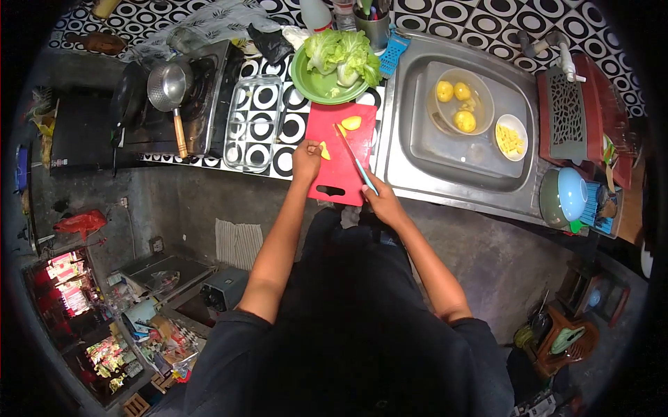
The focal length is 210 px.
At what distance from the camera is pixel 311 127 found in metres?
0.573

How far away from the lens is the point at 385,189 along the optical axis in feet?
1.489

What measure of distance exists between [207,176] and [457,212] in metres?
1.944

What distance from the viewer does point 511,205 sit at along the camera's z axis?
47.5 centimetres

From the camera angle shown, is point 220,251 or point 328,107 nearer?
point 328,107

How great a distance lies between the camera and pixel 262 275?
352 millimetres

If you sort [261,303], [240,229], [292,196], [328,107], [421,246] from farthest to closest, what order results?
[240,229] > [328,107] > [292,196] > [421,246] > [261,303]

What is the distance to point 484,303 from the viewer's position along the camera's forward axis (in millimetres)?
1347

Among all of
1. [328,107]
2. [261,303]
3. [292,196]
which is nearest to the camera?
[261,303]

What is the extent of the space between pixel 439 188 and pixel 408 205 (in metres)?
0.828

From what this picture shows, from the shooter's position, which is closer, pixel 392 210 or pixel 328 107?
pixel 392 210

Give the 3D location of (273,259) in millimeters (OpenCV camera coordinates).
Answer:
(-108, 105, 371)

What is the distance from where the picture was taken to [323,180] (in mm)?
588

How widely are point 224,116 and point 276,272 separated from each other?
0.517 metres

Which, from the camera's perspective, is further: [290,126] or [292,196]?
[290,126]

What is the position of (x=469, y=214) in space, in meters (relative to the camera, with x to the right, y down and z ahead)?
(0.952, 0.085, 1.265)

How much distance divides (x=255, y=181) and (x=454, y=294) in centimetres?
145.4

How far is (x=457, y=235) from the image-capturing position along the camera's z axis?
4.359 ft

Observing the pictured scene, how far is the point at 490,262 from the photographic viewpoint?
1285 mm

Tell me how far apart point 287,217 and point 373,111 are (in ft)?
1.160

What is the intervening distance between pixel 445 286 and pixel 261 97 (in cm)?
69.2

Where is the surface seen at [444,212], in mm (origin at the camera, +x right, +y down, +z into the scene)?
(762, 74, 1323)

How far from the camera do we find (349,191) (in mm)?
581
